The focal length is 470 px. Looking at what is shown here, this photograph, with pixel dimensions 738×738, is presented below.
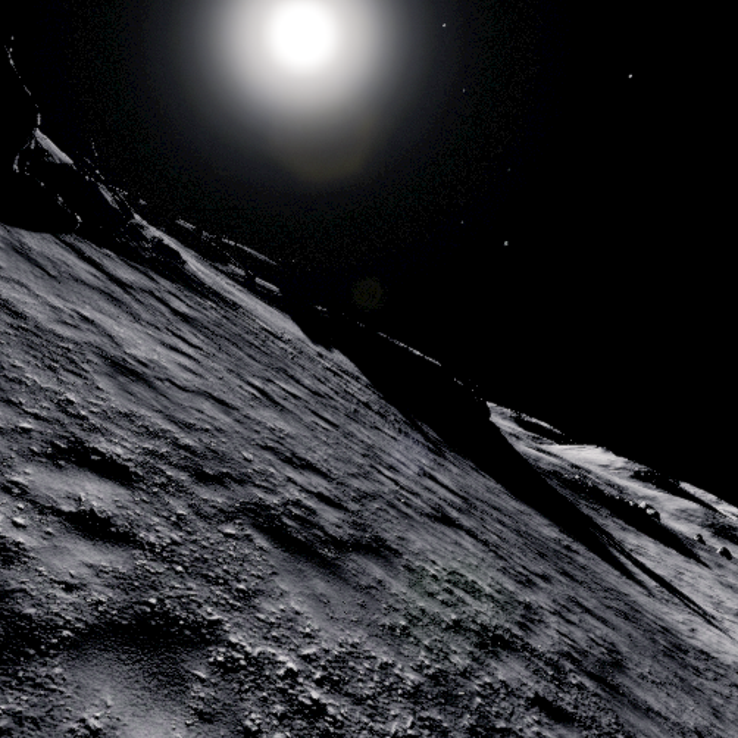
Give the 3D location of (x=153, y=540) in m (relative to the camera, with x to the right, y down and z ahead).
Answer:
(-2.02, 1.61, 4.53)

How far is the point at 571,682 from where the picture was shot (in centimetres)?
707

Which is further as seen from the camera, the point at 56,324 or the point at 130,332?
the point at 130,332

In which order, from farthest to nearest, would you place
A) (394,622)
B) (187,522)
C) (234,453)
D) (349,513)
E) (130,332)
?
(130,332)
(349,513)
(234,453)
(394,622)
(187,522)

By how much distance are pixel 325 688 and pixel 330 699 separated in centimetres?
9

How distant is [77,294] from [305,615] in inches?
325

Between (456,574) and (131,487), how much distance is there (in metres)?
5.71

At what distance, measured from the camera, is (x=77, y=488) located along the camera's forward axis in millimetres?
4557

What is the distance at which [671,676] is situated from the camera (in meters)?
10.4

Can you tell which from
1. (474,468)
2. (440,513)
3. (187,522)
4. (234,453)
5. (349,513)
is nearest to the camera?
(187,522)

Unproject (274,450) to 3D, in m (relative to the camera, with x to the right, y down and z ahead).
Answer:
(-1.68, 1.46, 8.49)

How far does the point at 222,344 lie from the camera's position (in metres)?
13.6

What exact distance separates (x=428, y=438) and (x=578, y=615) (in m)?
11.5

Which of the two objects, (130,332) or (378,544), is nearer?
(378,544)

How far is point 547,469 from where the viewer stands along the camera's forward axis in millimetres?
56344

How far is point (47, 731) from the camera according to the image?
8.69 ft

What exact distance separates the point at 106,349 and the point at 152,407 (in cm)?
184

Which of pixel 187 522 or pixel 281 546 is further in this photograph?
pixel 281 546

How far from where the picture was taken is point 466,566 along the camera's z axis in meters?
8.98

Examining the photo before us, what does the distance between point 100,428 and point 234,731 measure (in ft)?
12.5

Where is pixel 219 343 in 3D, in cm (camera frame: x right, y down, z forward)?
(-422, -72, 1354)

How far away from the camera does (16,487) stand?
413cm

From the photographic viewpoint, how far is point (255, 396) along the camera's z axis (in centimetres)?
1090
